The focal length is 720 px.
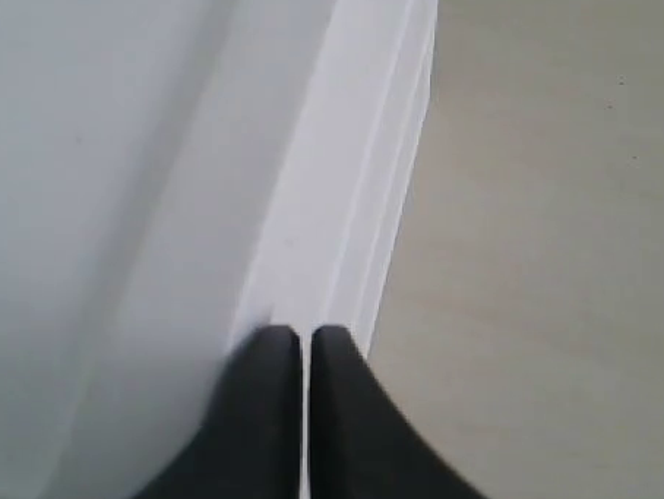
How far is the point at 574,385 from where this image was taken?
327mm

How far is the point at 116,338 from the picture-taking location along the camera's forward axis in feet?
0.342

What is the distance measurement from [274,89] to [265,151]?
0.45 inches

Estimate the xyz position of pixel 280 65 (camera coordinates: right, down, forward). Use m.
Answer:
(-0.009, -0.031, 0.120)

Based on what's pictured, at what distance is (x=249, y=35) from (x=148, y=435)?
0.217 feet

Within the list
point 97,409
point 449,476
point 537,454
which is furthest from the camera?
point 537,454

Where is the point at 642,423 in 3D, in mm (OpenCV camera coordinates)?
(130, 72, 318)

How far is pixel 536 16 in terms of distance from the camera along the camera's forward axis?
402 mm

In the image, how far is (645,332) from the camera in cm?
33.2

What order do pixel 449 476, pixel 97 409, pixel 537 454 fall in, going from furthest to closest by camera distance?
pixel 537 454 > pixel 97 409 > pixel 449 476

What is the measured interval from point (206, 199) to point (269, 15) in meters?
0.036

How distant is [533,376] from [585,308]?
4.1 centimetres

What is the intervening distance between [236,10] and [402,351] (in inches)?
9.36

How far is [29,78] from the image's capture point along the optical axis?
0.119 m

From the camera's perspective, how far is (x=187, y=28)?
0.122 meters

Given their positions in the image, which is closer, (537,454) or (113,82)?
(113,82)

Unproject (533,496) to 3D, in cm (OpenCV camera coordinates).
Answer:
(8.2, 10.0, 31.1)

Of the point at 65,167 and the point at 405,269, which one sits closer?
the point at 65,167

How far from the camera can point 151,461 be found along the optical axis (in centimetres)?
9.9

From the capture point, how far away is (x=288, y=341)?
0.361 ft

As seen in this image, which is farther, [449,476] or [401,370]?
[401,370]

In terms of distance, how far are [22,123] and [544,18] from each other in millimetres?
350

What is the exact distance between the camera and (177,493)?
0.072 meters
